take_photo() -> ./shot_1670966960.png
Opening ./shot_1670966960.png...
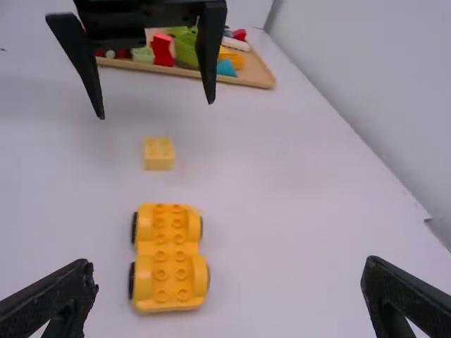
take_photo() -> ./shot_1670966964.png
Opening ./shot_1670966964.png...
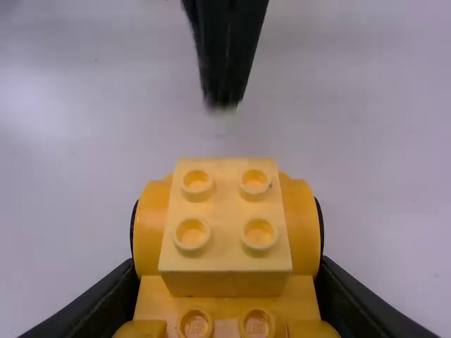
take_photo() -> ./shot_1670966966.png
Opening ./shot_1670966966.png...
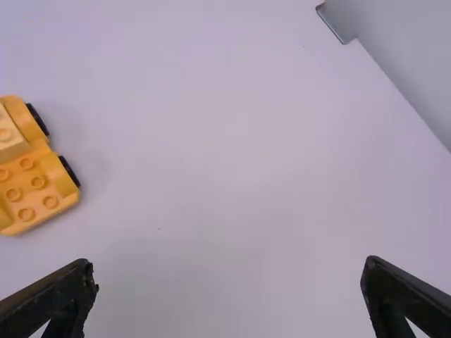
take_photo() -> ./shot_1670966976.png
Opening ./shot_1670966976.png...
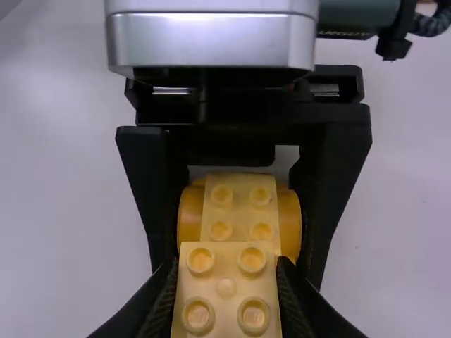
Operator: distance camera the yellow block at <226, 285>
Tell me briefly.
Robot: Estimated at 8.9 cm.
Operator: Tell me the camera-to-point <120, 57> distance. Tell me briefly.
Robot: 5.6 cm from the camera.
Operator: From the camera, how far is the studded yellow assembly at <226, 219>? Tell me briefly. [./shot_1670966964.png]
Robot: The studded yellow assembly at <226, 219> sits about 7.0 cm away.
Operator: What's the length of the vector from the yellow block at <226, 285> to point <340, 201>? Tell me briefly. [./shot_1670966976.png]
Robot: It's about 5.4 cm.
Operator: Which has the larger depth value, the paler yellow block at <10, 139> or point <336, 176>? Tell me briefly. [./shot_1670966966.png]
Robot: I think point <336, 176>.
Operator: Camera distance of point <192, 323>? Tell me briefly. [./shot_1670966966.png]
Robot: It's about 21.7 cm away.
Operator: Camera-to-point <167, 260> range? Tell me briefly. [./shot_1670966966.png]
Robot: It's roughly 22.4 cm from the lens.
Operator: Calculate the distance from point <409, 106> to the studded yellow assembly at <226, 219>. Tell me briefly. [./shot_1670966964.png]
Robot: Close to 15.1 cm.
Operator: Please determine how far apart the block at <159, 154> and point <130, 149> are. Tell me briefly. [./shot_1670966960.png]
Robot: About 4.5 cm.
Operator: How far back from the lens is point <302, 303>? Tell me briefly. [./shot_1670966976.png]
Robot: Maybe 6.4 cm.
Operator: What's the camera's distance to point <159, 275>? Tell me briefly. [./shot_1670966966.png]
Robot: 21.9 cm or so.
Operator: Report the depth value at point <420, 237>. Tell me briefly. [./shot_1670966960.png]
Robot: I'd say 38.3 cm.
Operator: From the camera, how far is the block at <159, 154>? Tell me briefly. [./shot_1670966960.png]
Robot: The block at <159, 154> sits about 30.6 cm away.
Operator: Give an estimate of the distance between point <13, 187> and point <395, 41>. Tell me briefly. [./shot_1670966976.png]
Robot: ~20.8 cm
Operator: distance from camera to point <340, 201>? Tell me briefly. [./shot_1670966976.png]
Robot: 10.6 cm, roughly.
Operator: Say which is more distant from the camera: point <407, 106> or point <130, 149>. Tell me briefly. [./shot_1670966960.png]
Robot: Point <407, 106> is farther.
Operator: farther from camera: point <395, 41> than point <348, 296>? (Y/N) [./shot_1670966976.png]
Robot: N.
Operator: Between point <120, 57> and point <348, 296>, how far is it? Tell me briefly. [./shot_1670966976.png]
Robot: Just about 13.9 cm.
